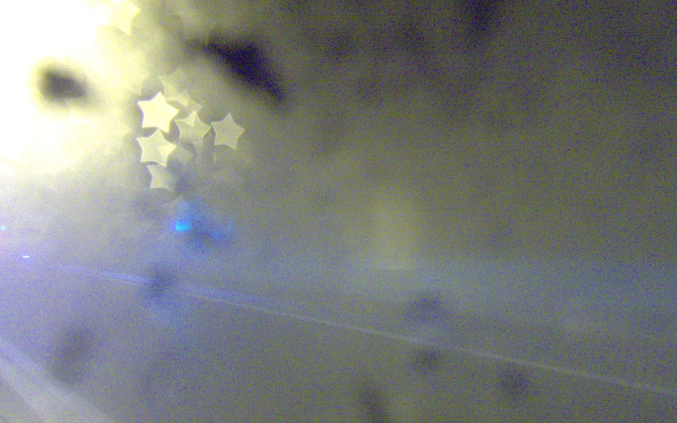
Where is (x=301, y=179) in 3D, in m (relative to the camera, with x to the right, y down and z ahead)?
(-0.79, -0.67, 9.54)

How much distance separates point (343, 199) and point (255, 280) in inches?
122

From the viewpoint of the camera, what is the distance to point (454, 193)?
22.9 ft

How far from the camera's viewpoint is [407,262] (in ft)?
24.7

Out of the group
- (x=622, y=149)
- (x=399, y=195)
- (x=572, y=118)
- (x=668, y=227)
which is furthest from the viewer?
(x=399, y=195)

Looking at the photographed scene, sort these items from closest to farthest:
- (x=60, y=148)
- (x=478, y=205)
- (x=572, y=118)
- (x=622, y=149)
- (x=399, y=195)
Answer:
(x=622, y=149) < (x=572, y=118) < (x=478, y=205) < (x=399, y=195) < (x=60, y=148)

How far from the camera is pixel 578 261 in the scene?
18.5 ft

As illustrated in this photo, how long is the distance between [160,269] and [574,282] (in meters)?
11.6

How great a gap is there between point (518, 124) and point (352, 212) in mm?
3485

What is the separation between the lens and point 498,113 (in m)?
6.43

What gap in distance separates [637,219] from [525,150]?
1.67m

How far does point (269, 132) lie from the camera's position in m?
10.1

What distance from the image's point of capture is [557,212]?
590 cm

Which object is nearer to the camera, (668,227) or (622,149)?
(668,227)

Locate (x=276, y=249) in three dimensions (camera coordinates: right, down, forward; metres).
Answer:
(-1.41, 0.84, 9.97)

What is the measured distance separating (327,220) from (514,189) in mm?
3936

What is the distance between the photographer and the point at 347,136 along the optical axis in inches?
335

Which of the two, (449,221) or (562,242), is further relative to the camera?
(449,221)

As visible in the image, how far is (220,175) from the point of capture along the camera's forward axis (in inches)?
459

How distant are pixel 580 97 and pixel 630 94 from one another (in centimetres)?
56

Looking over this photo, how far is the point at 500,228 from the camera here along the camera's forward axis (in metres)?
6.45

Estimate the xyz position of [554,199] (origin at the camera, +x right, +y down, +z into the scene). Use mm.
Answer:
(2988, -162, 5936)

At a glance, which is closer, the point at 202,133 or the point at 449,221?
the point at 449,221
